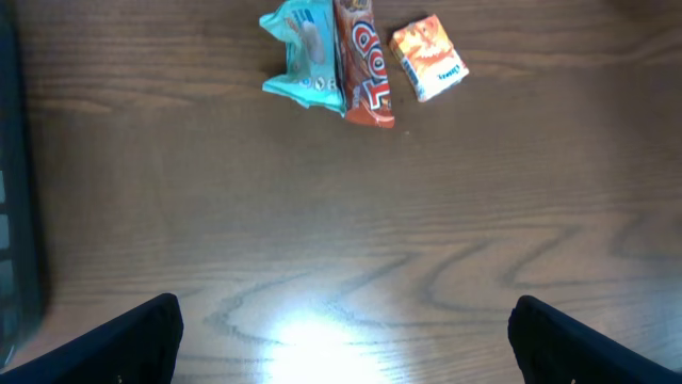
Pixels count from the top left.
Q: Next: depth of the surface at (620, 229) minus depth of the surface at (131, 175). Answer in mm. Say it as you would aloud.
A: sixty-four millimetres
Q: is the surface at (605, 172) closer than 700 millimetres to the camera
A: yes
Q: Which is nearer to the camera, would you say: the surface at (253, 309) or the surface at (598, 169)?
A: the surface at (253, 309)
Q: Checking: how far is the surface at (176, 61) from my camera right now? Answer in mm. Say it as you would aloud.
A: three hundred forty millimetres
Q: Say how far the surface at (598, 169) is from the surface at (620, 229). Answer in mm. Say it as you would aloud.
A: seventy-five millimetres
